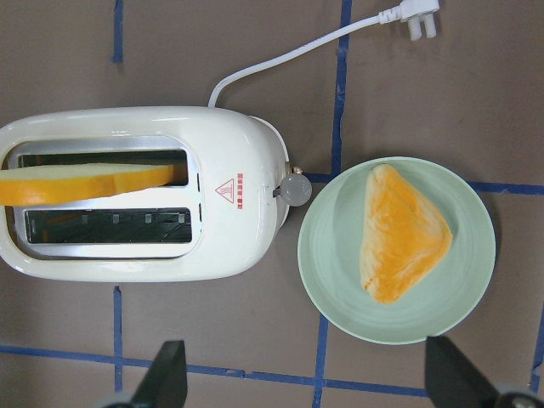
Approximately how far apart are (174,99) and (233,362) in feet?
1.016

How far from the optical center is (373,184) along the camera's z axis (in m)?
0.388

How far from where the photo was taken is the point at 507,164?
0.403 metres

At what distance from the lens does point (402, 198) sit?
37.8cm

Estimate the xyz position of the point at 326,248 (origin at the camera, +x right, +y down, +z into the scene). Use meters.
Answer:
(0.058, 0.048, 0.429)

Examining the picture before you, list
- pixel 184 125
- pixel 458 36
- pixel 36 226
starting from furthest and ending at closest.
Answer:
1. pixel 458 36
2. pixel 36 226
3. pixel 184 125

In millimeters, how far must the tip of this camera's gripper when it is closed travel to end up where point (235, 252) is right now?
132

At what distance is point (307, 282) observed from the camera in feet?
1.370

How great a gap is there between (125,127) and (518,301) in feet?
1.391

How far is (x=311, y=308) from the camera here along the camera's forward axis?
0.447 m

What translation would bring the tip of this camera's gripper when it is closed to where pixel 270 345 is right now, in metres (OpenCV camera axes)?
(-0.015, 0.107, 0.299)

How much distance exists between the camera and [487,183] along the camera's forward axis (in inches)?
16.03

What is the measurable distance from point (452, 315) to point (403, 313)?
0.161ft

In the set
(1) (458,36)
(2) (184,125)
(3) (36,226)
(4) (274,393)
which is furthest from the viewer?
(4) (274,393)

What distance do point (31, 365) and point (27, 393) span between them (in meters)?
0.039

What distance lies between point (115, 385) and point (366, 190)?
38.6 cm

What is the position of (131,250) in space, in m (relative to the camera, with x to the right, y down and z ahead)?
(-0.107, 0.035, 0.298)

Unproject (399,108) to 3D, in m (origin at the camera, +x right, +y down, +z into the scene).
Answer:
(0.129, -0.098, 0.406)

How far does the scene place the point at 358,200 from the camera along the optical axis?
41.9 cm

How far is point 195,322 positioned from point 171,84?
0.272 metres

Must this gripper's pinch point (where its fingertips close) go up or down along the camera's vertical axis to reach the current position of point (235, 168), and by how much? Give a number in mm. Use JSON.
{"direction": "up", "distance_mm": 82}

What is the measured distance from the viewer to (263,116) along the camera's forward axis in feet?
1.386

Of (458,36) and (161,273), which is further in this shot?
(458,36)

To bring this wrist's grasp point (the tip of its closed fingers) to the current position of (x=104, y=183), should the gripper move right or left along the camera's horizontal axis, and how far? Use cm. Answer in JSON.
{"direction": "left", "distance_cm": 11.3}

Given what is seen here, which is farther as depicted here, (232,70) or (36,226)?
(232,70)

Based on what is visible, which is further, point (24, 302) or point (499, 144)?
point (24, 302)

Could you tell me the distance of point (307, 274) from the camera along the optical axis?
1.381ft
